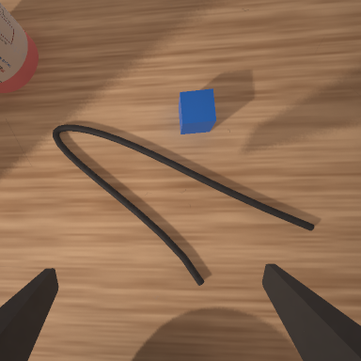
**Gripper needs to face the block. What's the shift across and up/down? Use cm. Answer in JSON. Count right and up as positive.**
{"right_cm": 3.2, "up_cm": 7.8}

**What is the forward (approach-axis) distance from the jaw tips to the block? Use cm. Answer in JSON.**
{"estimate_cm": 8.6}

